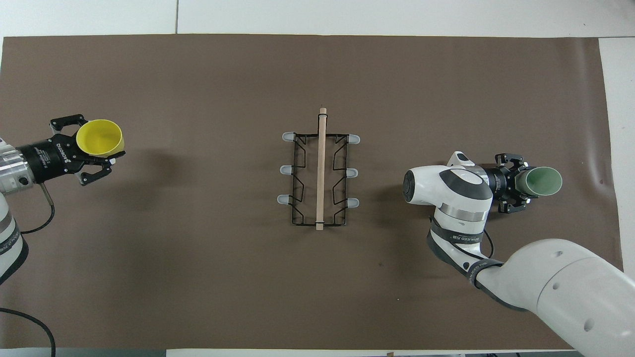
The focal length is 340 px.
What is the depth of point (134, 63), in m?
0.89
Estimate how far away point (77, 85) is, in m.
0.89
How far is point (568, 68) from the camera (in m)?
0.89
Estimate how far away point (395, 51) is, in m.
0.89
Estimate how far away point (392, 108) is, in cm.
88.0
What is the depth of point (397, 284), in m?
0.83
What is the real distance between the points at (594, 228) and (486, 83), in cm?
45.0
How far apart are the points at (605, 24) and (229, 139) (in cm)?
104.8
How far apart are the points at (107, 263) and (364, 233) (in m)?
0.63
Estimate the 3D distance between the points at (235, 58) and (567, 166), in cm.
88.9
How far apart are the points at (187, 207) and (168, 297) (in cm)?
21.9
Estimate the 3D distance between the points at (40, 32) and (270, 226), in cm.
81.2
